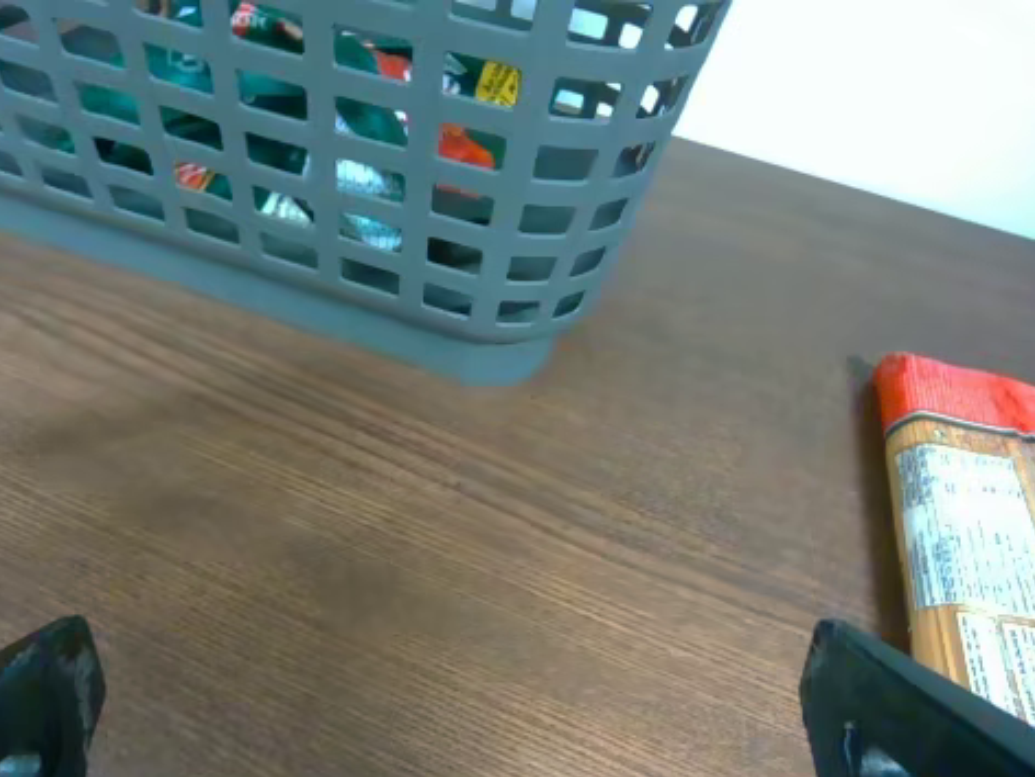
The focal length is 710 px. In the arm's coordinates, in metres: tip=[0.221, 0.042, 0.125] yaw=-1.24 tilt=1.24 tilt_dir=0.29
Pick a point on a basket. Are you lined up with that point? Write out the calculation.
Basket: at (308, 178)
Spot straight below the gripper: below the image
Offset right in the image ≈ -0.053 m
Offset up in the image ≈ 0.207 m
Image right, in the arm's axes = (cos(yaw), sin(yaw)) = (cos(-1.24), sin(-1.24)) = (0.325, -0.946)
Image up, in the arm's axes = (-sin(yaw), cos(yaw)) = (0.946, 0.325)
Move = offset right × image right + offset up × image up = -0.053 × (0.325, -0.946) + 0.207 × (0.946, 0.325) = (0.179, 0.117) m
Target = tip + move = (0.221, 0.042) + (0.179, 0.117) = (0.400, 0.159) m
Length of the move = √(0.179² + 0.117²) = 0.214 m
Lined up (within 0.02 m)? 0.214 ≥ 0.02, so no
